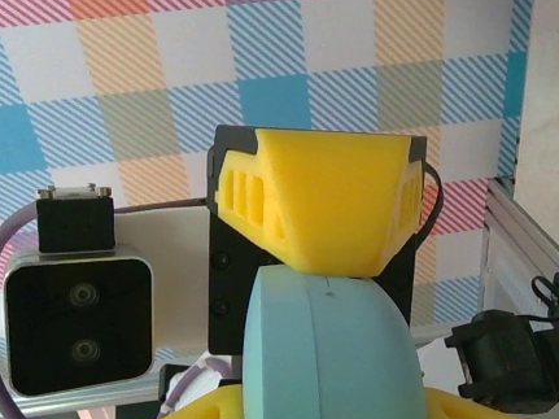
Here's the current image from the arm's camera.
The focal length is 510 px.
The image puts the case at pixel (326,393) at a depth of 7.2 cm.
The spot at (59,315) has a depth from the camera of 15.7 cm.
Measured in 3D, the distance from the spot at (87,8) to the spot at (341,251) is 60.9 cm.
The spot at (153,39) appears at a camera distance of 62.4 cm.
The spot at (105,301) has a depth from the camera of 16.1 cm.
